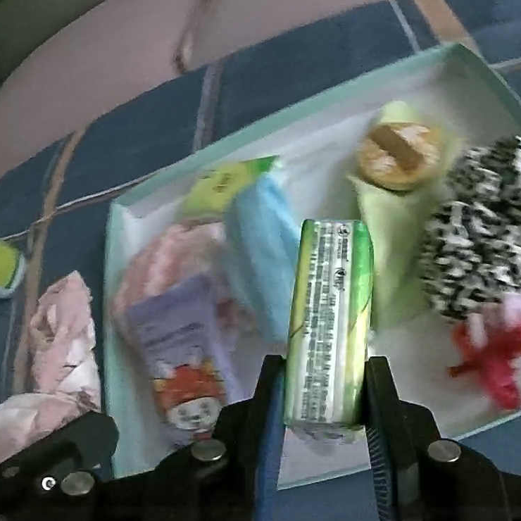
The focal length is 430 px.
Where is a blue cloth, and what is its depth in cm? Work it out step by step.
Position in the image: (260, 244)
Opposite edges: (261, 176), (261, 334)
Apparent size = 334 - 176 = 158 px
Physical size ~ 7.3 cm
Depth = focal length * physical size / apparent size = 430 * 7.3 / 158 = 19.9 cm
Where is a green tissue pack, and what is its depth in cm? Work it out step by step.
Position in the image: (330, 315)
Opposite edges: (289, 325), (370, 333)
Apparent size = sqrt((370 - 289)**2 + (333 - 325)**2) = 81 px
Physical size ~ 2.2 cm
Depth = focal length * physical size / apparent size = 430 * 2.2 / 81 = 11.7 cm
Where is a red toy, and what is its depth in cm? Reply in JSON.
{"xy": [503, 357], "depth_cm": 16.9}
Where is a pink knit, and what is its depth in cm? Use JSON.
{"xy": [165, 262], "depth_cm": 25.8}
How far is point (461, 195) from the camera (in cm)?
20.5
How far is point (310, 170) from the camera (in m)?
0.292
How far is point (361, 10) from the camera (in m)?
0.378
